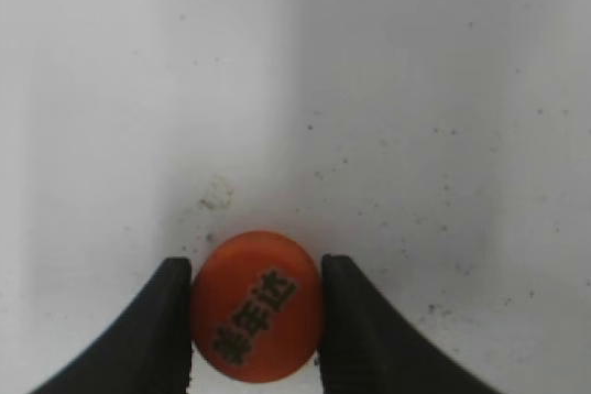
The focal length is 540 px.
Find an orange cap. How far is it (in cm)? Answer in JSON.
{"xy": [256, 289], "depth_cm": 10.7}
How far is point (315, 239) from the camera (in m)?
0.116
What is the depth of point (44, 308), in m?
0.127
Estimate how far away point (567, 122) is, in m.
0.107
